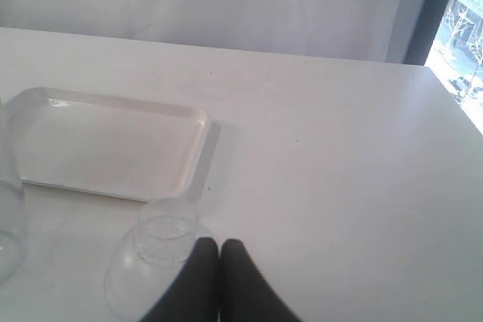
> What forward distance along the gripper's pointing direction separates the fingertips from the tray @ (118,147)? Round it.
34 cm.
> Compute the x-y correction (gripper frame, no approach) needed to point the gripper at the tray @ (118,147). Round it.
Left: 10 cm and down: 6 cm.
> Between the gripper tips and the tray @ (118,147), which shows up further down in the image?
The gripper tips.
